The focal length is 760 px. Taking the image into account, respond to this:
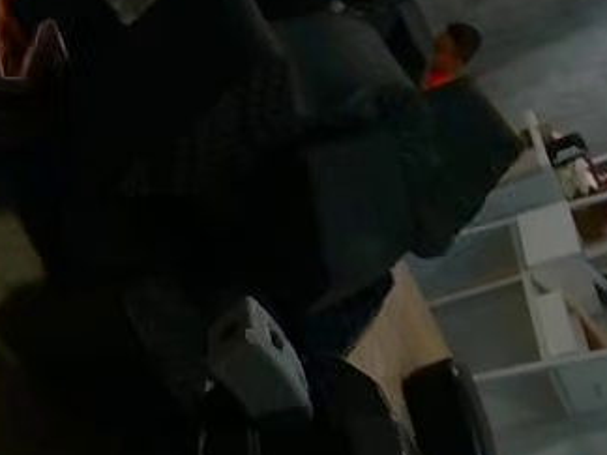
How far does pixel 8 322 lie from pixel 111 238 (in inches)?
0.94

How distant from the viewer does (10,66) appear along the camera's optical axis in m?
0.12

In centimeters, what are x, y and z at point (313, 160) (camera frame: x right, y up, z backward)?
(0.1, 1.0, -11.6)

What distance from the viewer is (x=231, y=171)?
0.381 ft

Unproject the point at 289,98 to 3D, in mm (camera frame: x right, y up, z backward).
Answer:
(-2, 18, -112)

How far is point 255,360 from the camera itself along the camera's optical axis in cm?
8.7

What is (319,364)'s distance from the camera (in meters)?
0.10

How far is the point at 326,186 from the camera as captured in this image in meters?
0.12

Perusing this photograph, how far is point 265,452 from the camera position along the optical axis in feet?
0.29

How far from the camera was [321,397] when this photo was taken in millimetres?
92

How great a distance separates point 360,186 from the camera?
0.12 m

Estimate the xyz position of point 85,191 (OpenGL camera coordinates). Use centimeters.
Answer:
(-3.4, 0.5, -11.8)

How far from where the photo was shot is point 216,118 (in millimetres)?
111
